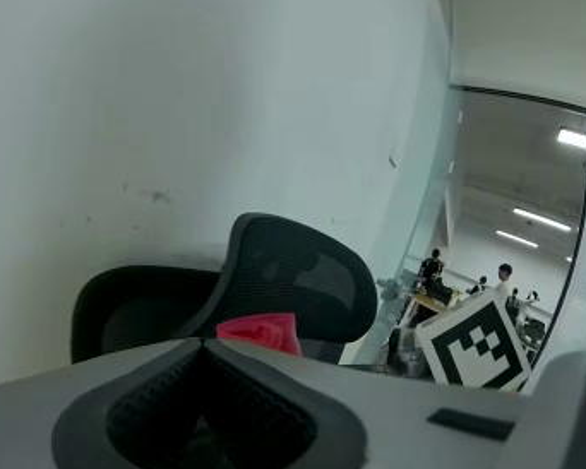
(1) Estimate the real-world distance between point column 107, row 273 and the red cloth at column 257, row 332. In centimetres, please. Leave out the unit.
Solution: 16.8
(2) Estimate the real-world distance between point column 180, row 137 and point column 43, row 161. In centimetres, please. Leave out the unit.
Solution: 16.6
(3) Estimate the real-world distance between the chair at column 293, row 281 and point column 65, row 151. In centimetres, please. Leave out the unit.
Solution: 32.3
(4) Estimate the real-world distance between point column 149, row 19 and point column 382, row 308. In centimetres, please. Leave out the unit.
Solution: 102.2
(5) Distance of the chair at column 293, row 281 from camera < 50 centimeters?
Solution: yep
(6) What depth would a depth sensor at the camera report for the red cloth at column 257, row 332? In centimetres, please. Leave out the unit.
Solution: 20.9
